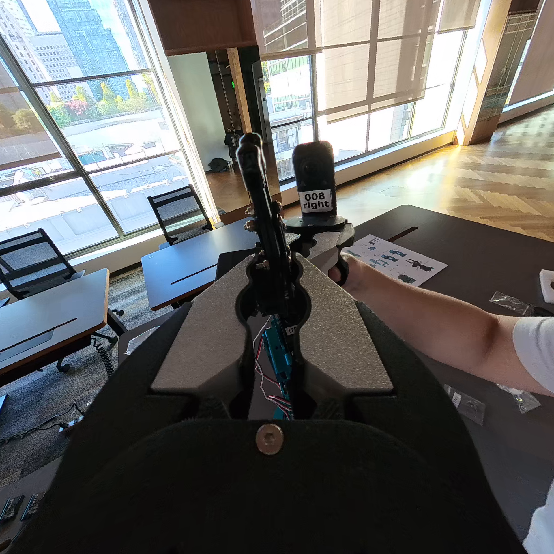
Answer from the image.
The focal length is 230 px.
- How far away does the surface at (43, 400) sit from the point where this was shot in metres? Digits only.
= 1.77
- From where the camera sits, does the surface at (409, 38) lie nearer than the surface at (160, 92)? (Y/N)
= N
- From where this photo was taken, how far away is the surface at (232, 37) in metres? Digits only.
= 2.47
- How far off is the surface at (167, 51) from whoever took this picture in metres? Digits only.
= 2.10
- Give me the depth of the surface at (93, 180). [metres] Digits only.
= 2.76
- distance camera the surface at (296, 390)
[metres] Digits only.
= 0.18
